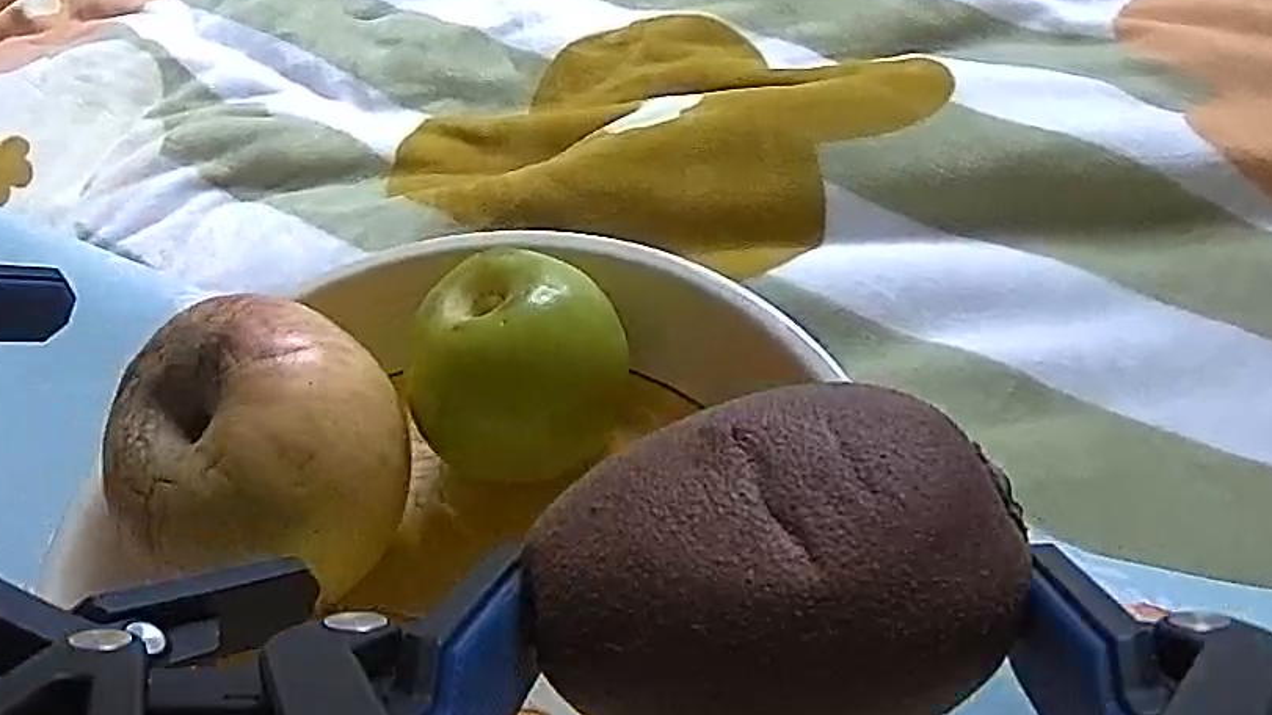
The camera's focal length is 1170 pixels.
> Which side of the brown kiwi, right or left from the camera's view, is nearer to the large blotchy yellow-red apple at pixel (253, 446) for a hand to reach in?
left
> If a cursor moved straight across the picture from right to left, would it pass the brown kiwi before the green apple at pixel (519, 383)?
yes
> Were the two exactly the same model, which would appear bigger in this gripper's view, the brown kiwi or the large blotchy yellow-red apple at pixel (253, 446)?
the brown kiwi
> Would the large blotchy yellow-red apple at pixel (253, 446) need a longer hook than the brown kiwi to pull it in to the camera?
yes
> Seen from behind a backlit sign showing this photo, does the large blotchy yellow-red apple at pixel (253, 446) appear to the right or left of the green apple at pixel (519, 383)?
right
